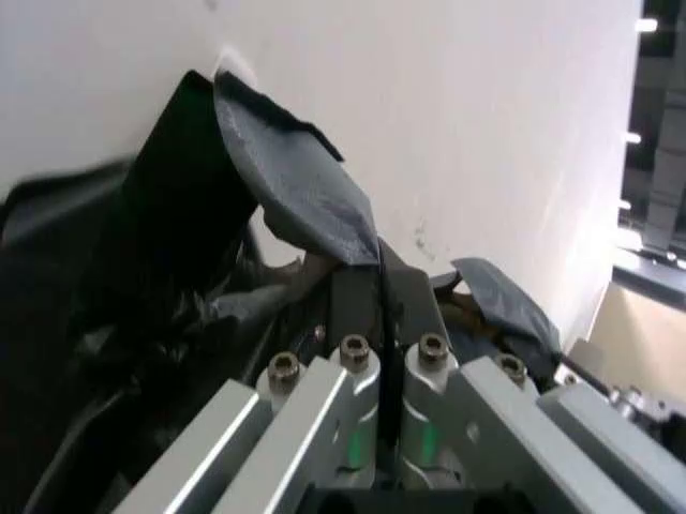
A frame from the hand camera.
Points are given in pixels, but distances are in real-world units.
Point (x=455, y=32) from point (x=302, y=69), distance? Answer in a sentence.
distance from point (x=455, y=32) to point (x=302, y=69) is roughly 394 mm
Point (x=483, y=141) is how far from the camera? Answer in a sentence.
From where the picture was taken, point (x=483, y=141) is about 915 mm away.
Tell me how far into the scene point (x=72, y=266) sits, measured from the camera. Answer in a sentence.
Seen from the camera, point (x=72, y=266) lies at a depth of 297 mm.
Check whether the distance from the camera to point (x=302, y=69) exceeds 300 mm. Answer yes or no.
Yes
